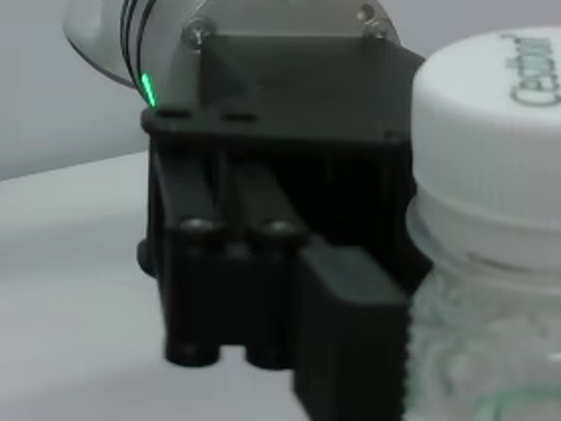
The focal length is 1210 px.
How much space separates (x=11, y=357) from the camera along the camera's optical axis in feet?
1.929

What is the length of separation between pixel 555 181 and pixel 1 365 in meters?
0.454

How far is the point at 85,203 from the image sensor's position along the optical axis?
2.466 feet

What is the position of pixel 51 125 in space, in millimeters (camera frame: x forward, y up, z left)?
(825, 58, 157)

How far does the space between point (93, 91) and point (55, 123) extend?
0.034 m

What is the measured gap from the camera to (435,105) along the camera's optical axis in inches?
6.90

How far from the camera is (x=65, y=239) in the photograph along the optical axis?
705 millimetres

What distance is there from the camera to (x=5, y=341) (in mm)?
603

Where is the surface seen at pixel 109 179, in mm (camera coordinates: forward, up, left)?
(780, 20, 111)

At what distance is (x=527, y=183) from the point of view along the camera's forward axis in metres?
0.172

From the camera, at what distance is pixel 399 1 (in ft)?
2.735

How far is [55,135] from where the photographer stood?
2.715 feet

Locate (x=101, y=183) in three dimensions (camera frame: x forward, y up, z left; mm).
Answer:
(779, 17, 116)

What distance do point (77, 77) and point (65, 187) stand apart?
0.282 feet

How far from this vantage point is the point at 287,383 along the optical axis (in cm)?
53.4
